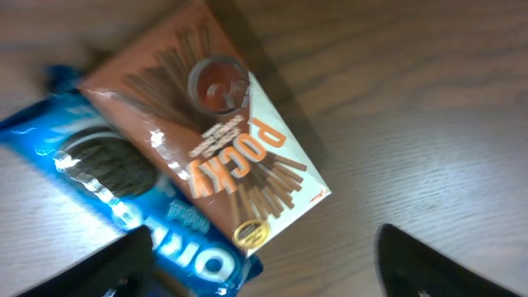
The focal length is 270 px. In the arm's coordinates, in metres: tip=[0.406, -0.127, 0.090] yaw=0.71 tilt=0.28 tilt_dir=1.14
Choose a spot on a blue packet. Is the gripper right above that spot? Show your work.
Blue packet: pixel (59, 133)
Spot straight below the gripper: (232, 169)
Gap right in the picture ~ -0.082 m
Gap up in the picture ~ 0.030 m
Picture right, in the arm's axes = (cos(yaw), sin(yaw)) = (cos(0.71), sin(0.71)) = (0.758, 0.652)
Picture up, in the arm's axes = (-sin(yaw), cos(yaw)) = (-0.652, 0.758)
Move = gap right * picture right + gap up * picture up = -0.082 * (0.758, 0.652) + 0.030 * (-0.652, 0.758) = (-0.082, -0.031) m
Target = tip + move = (0.406, -0.127) + (-0.082, -0.031) = (0.324, -0.158) m
Distance to move = sqrt((-0.082)**2 + (-0.031)**2) = 0.088 m
Lined up (within 0.02 m)? 0.088 >= 0.02, so no
